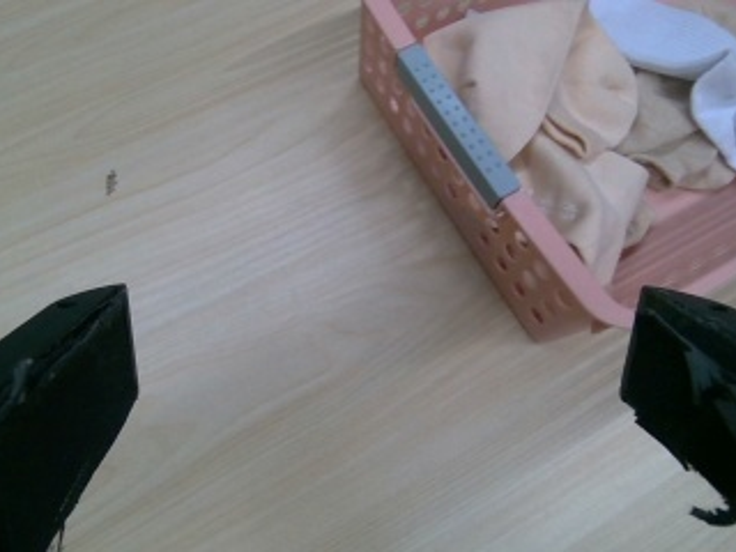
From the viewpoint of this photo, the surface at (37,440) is 6 cm away.
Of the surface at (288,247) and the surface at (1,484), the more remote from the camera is the surface at (288,247).
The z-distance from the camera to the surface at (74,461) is 7 cm.
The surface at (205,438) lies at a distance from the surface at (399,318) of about 11 cm.
